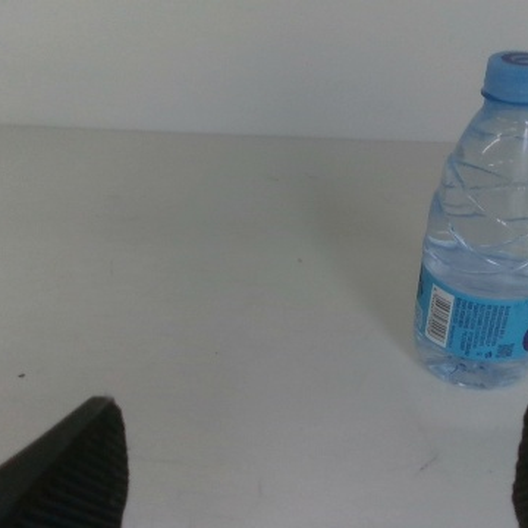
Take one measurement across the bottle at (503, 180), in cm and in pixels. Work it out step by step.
True span ~ 16.3 cm
Opposite edges: (469, 386), (525, 52)
Span in the image = sqrt((525 - 469)**2 + (386 - 52)**2) = 339 px
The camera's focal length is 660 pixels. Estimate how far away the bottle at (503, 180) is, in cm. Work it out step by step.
Depth = focal length * true span / span in the image = 660 * 16.3 / 339 = 31.7 cm
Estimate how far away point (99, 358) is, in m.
0.364
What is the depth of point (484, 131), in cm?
29.3
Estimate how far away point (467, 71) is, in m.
0.594
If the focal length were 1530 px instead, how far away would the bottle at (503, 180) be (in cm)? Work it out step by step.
Depth = focal length * true span / span in the image = 1530 * 16.3 / 339 = 73.6 cm
